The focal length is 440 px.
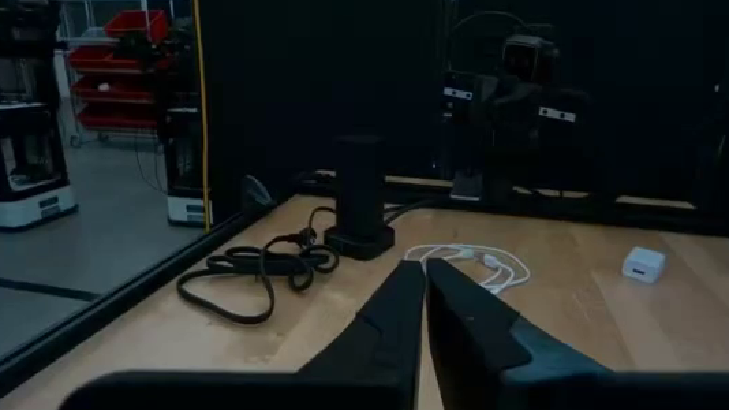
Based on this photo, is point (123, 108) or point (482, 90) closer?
point (482, 90)

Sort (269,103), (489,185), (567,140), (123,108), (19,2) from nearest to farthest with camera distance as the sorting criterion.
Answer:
(567,140) < (489,185) < (269,103) < (19,2) < (123,108)

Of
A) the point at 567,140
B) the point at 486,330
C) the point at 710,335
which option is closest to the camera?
the point at 486,330

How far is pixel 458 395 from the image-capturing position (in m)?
0.077

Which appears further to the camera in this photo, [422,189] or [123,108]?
[123,108]

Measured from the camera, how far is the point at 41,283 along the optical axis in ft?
6.930

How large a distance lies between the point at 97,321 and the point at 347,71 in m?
0.993

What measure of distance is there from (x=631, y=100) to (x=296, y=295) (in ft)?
3.386

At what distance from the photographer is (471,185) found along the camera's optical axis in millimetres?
756

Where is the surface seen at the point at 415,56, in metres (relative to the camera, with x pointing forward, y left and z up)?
(1.163, -0.136, 0.392)

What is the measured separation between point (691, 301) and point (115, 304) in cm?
60.5

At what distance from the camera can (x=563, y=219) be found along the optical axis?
71.4cm

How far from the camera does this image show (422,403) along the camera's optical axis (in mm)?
327

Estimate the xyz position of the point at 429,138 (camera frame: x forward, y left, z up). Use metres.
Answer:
(1.199, -0.177, 0.180)

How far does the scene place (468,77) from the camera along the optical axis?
1.954ft

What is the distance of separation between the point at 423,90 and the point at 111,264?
6.334ft

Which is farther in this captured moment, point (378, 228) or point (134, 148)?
point (134, 148)

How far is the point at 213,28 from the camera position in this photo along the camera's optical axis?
1.424 metres

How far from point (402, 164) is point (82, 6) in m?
4.951

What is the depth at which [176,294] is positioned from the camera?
0.472m

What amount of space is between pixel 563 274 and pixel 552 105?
20.8 cm

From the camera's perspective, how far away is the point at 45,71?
2.846 m

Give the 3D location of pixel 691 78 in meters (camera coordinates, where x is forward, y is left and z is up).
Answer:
(1.038, -0.798, 0.308)
